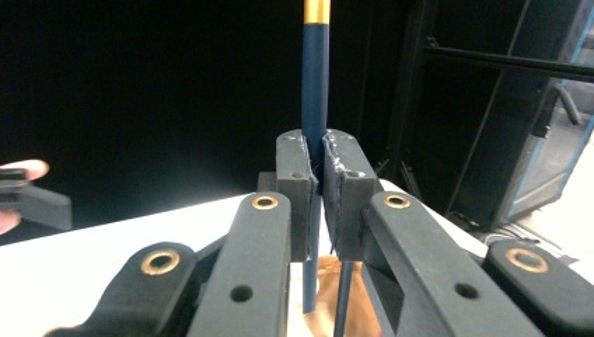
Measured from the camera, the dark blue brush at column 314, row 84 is 10 cm away.
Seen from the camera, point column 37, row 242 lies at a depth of 34 cm.
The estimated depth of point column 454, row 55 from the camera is 110 cm.
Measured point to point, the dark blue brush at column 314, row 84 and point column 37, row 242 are 39 cm apart.
